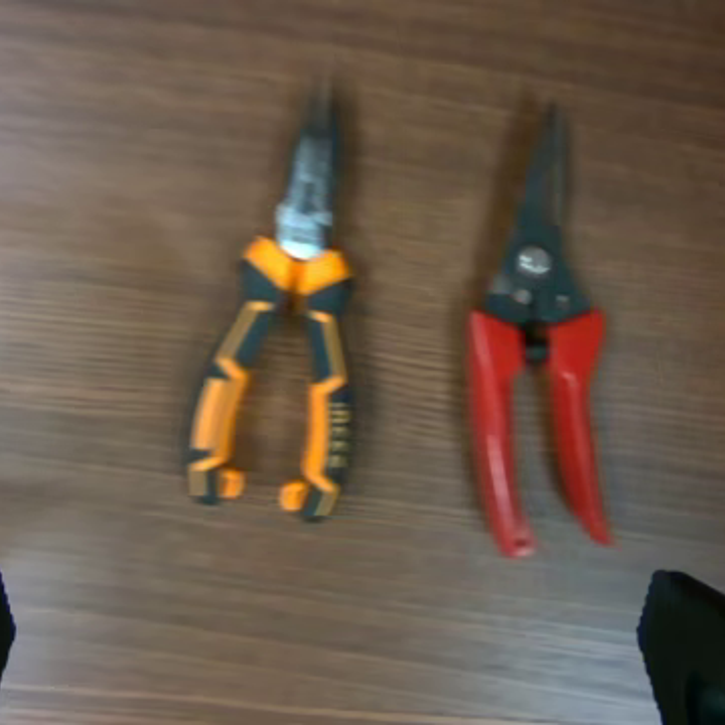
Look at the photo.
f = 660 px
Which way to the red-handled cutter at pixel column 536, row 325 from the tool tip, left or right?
right
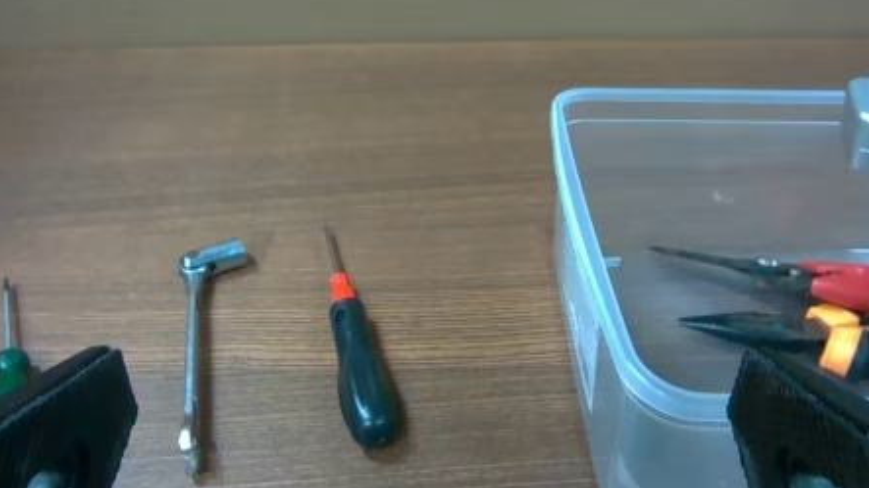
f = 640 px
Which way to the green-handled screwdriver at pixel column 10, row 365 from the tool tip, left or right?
left
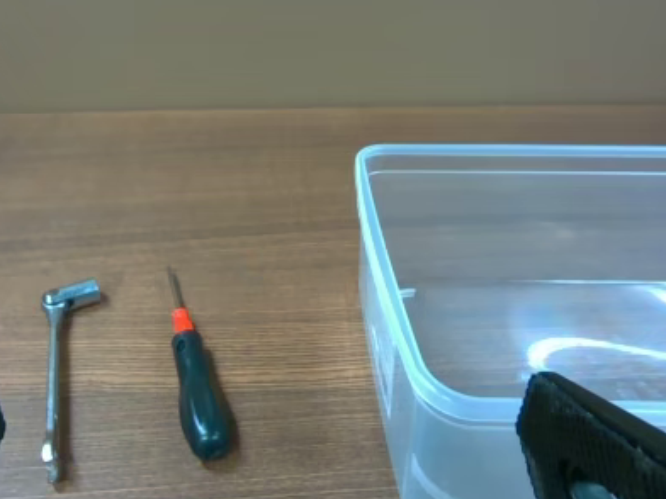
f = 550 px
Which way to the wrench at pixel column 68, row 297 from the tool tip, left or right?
left
